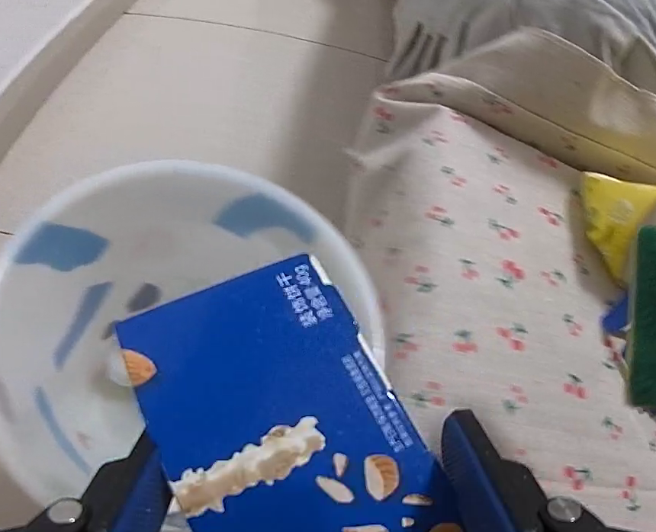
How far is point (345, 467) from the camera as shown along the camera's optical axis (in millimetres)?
95

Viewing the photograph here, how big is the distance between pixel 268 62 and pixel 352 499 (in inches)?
32.91

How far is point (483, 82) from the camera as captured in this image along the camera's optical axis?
27.5cm

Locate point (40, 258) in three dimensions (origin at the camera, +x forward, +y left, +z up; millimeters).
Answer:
(197, 138, 6)

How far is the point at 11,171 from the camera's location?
1.834 feet

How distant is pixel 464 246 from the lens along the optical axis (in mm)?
229

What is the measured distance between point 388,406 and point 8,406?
0.158 metres

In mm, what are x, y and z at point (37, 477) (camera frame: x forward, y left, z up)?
(137, 108, -77)

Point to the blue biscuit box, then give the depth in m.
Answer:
(291, 466), 0.093 m

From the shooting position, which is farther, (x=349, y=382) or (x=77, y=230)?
(x=77, y=230)

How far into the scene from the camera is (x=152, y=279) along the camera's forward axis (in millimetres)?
296

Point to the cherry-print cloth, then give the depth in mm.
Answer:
(485, 310), 213 mm

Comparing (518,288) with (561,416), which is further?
(518,288)

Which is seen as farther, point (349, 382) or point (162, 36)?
point (162, 36)

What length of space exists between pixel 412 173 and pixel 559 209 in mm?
101

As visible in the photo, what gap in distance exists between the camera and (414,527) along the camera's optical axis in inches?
3.57

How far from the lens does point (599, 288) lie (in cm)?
24.4

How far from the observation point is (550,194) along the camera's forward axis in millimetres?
275

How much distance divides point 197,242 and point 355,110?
57.8 cm
